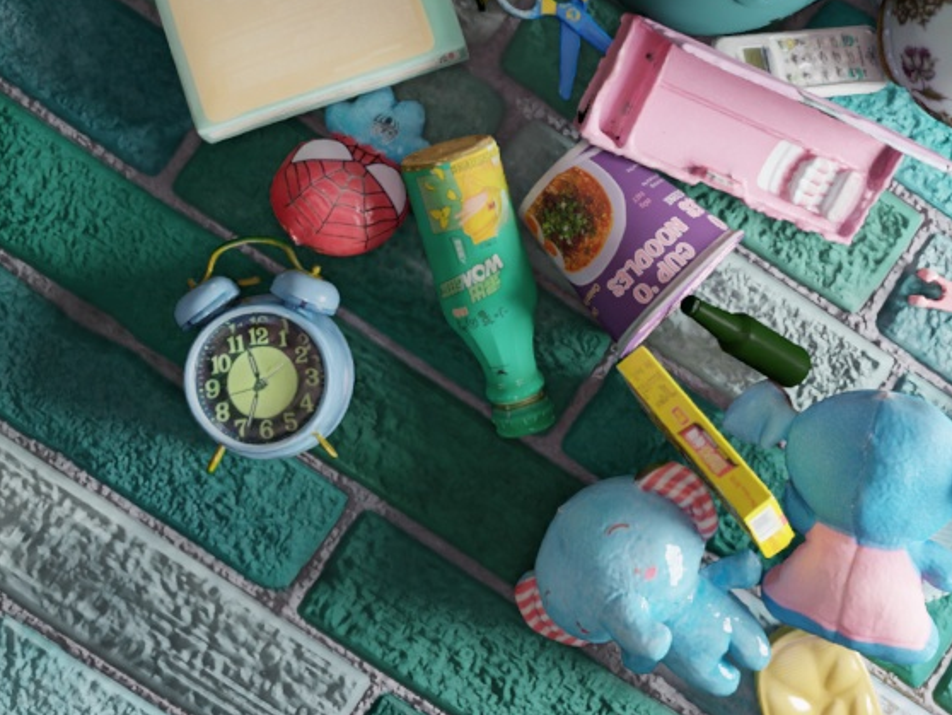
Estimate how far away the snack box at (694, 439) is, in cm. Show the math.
Edges: (630, 353), (785, 549)
Real span across the view: about 17.0 cm
Apparent span = sqrt((785 - 630)^2 + (549 - 353)^2) = 250 px
Focal length: about 1570 px
Depth = focal length * real span / apparent span = 1570 * 17.0 / 250 = 106.8 cm
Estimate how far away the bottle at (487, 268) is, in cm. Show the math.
Edges: (445, 142), (527, 436)
Real span across the view: about 21.2 cm
Apparent span = sqrt((527 - 445)^2 + (436 - 142)^2) = 305 px
Depth = focal length * real span / apparent span = 1570 * 21.2 / 305 = 109.1 cm
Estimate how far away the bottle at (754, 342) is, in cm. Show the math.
Edges: (681, 300), (807, 377)
Real span across the view: about 10.3 cm
Apparent span = sqrt((807 - 681)^2 + (377 - 300)^2) = 148 px
Depth = focal length * real span / apparent span = 1570 * 10.3 / 148 = 109.3 cm
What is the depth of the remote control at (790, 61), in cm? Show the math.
Edges: (713, 46), (876, 33)
Real span across the view: about 11.7 cm
Apparent span = sqrt((876 - 713)^2 + (46 - 33)^2) = 164 px
Depth = focal length * real span / apparent span = 1570 * 11.7 / 164 = 112.0 cm
